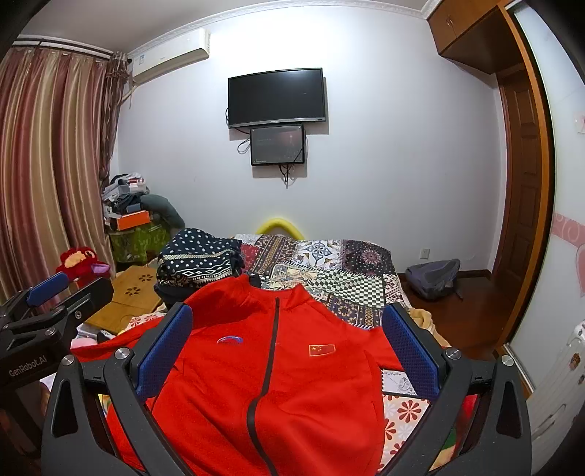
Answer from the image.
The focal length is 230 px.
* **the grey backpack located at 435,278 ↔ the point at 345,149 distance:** 1.15 meters.
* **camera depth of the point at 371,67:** 1.22 meters.
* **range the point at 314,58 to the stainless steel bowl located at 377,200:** Not found.
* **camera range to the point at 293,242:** 1.01 meters.
